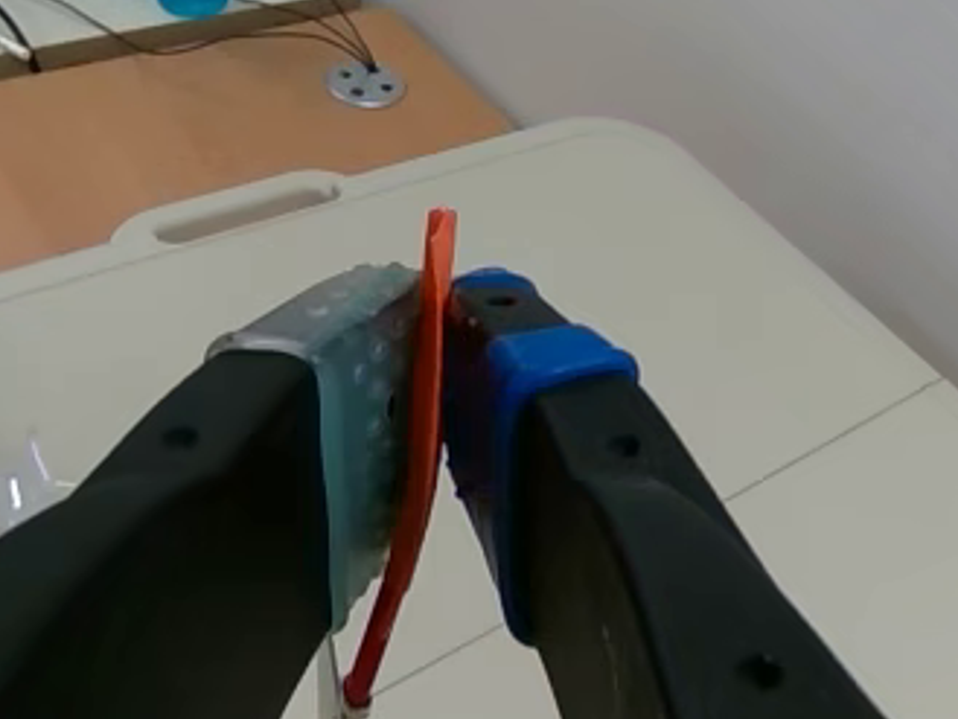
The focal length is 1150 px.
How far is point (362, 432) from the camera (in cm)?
11.2
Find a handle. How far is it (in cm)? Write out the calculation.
Position in the image: (234, 208)
Edges: (112, 243), (342, 180)
Size in the image = sqrt((342 - 112)^2 + (243 - 180)^2) = 238 px
Physical size ≈ 12.9 cm
Depth = focal length * physical size / size in the image = 1150 * 12.9 / 238 = 62.3 cm
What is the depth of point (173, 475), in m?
0.083
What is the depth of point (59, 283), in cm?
53.9
